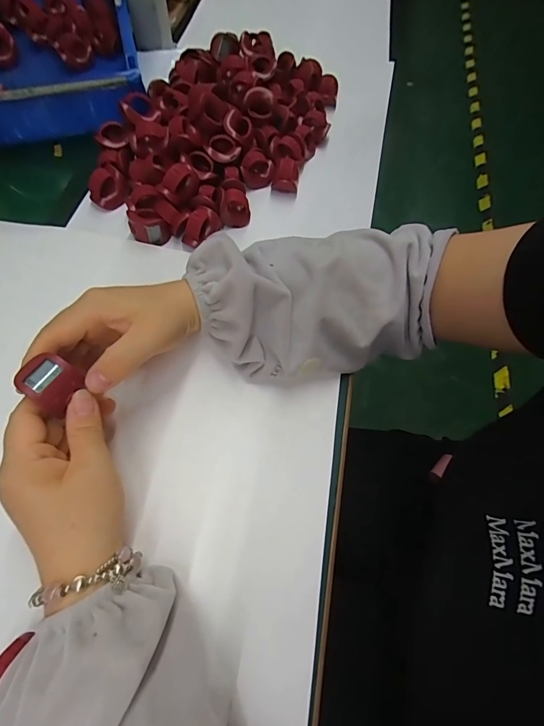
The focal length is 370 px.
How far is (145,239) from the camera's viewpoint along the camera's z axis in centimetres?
37.3

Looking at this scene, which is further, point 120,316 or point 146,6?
point 146,6

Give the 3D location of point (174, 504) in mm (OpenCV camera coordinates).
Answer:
(-74, 107, 275)

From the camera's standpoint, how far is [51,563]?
0.657 feet

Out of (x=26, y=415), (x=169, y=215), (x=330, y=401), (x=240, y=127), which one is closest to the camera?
(x=26, y=415)

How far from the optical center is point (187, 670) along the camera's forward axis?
20.4cm

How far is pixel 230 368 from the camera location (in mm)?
317

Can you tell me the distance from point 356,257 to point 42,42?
1.739 feet

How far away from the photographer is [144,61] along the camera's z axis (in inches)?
20.33

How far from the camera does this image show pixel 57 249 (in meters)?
0.371

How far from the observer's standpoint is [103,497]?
8.58 inches

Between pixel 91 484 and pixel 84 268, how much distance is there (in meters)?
0.255

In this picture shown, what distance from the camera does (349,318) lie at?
29.6 cm

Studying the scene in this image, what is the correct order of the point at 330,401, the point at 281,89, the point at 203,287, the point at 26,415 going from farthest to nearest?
the point at 281,89
the point at 330,401
the point at 203,287
the point at 26,415

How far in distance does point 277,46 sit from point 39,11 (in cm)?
91.8

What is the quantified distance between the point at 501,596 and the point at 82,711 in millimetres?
217

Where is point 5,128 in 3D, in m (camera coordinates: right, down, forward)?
(-0.300, -0.263, 0.420)

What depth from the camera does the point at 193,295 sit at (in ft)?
0.935

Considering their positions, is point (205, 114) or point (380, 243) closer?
point (380, 243)

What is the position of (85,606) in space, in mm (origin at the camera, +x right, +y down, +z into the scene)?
(-100, 131, 193)

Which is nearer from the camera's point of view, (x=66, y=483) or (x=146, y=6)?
(x=66, y=483)

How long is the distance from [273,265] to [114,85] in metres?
0.289

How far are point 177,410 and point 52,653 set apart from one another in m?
0.166
